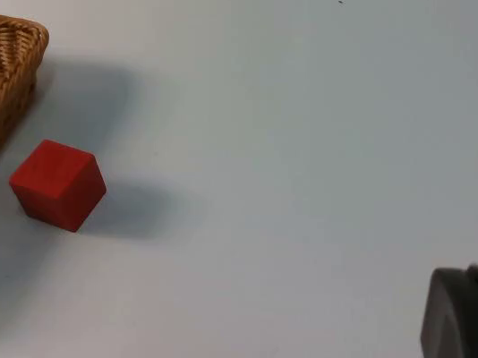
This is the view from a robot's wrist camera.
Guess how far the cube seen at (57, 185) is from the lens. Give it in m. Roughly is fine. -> 0.43 m
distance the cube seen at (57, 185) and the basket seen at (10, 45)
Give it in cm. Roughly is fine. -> 23 cm
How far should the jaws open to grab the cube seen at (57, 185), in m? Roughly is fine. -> 0.07 m
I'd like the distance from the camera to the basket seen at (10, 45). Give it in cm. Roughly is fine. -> 58 cm
